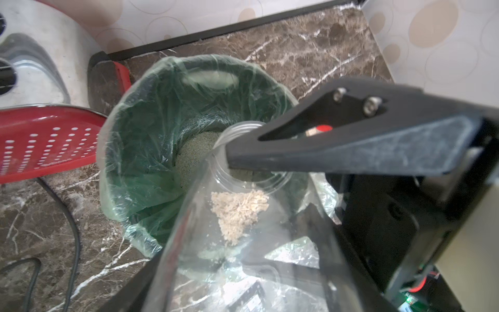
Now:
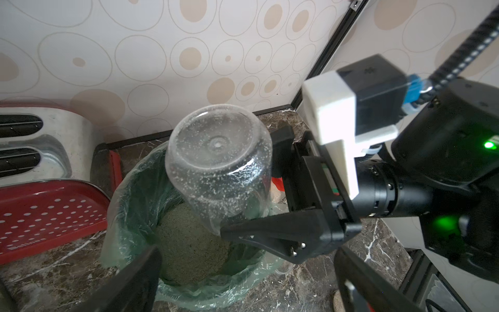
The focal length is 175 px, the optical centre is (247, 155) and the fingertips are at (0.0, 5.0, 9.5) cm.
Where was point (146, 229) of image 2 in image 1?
[159, 167]
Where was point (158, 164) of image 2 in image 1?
[156, 95]
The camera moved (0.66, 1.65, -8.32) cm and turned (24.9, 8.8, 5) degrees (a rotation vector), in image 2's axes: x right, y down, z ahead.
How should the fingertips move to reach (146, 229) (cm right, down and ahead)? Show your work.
Match in image 1: (159, 167)
Lens distortion: small, but non-square pixels can throw off triangulation
Estimated depth ~ 28.1 cm
Right of the camera ~ -16.2 cm
Down from the camera ~ 11.1 cm
From the fingertips = (right, down, depth) - fingertips = (-16.2, 11.1, 28.1) - (0.0, 5.0, 9.5) = (-16.2, 6.1, 18.6) cm
Between the fingers? no
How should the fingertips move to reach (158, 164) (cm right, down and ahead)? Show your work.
Match in image 1: (156, 95)
Lens distortion: small
Without the rotation = (156, 95) rotated by (-24.9, -8.8, -5) degrees = (122, 181)
Disparity in x = 122 - 158 = -36 px
Pixels from centre = 122 - 247 = -125 px
Depth = (focal length * move right - pixels from centre * move ahead) / disparity = (175 * 0.66 - (-125) * (-8.32)) / (-36) = (115.5 - 1040) / (-36) = -924.5 / (-36) = 25.7 cm
Right of the camera = (x - centre x) * depth / focal length = (158 - 247) * 25.7 / 175 = -13.1 cm
Down from the camera = (y - centre y) * depth / focal length = (164 - 155) * 25.7 / 175 = 1.3 cm
From the fingertips = (right, down, depth) - fingertips = (-13.1, 1.3, 25.7) - (0.0, 5.0, 9.5) = (-13.1, -3.7, 16.2) cm
Between the fingers? no
